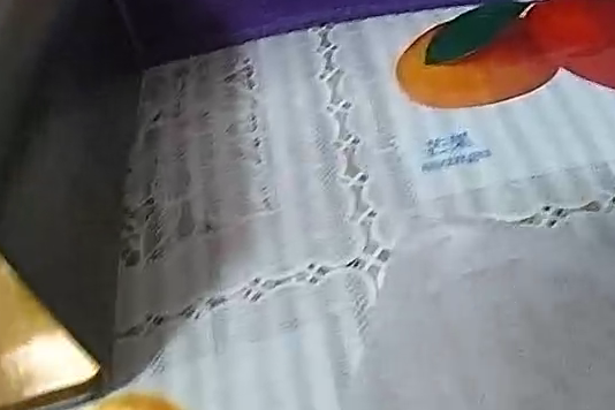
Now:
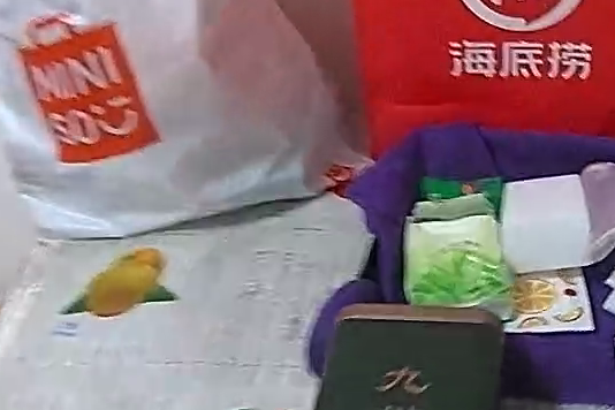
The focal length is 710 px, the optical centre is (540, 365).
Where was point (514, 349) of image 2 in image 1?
out of view
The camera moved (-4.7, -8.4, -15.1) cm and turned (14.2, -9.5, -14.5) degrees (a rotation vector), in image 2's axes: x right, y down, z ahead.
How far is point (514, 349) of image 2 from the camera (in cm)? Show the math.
In image 1: out of view, so can't triangulate
Depth ≈ 35.0 cm
